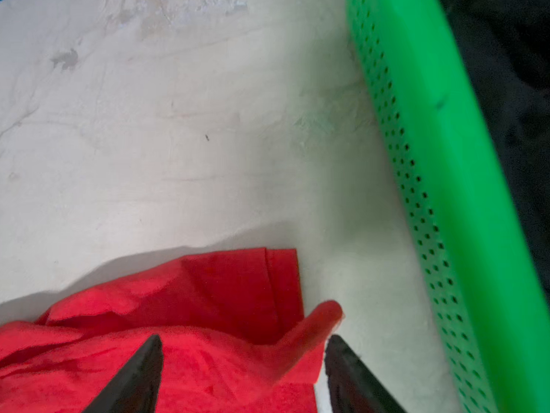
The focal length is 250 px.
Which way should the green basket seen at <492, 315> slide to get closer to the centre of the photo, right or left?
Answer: Left
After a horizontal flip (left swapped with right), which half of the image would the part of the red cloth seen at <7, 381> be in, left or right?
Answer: Right
